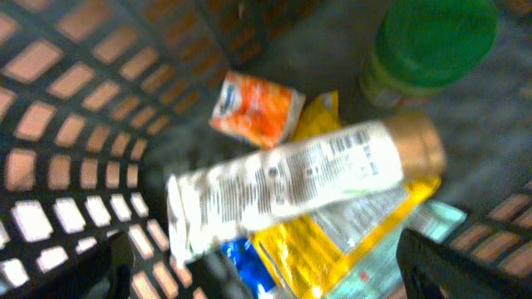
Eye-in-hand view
Which way should I push the pale green packet seen at (371, 279) to get it farther from the orange packet seen at (259, 106): left or right, from the camera's view? Return JSON.
Answer:
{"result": "right"}
If every pixel's y were replaced by height minus y, which side would the pale green packet seen at (371, 279) land on, right or left? Return JSON.
Answer:
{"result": "right"}
